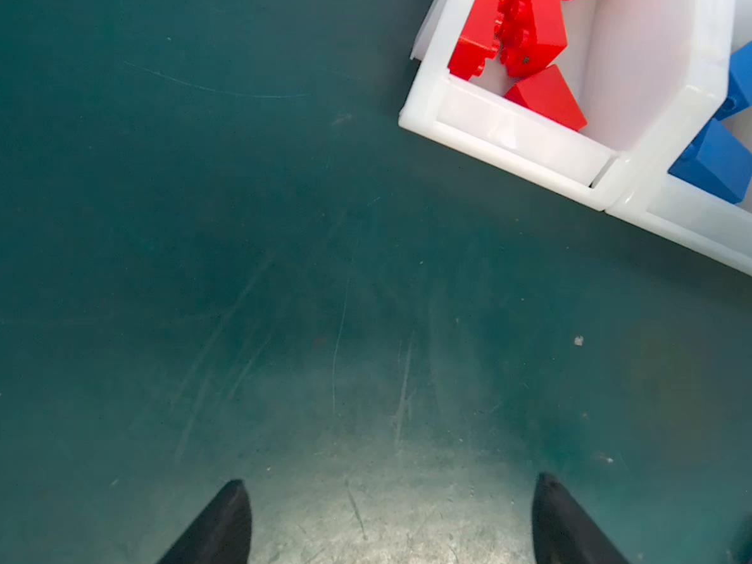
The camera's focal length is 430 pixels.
If the gripper must move away from the blue lego at (716, 162), should it shift right or left in this view?
Left.
Suppose the picture is rotated 270 degrees clockwise. Is the blue lego at (716, 162) then in the top or bottom half?
Top.
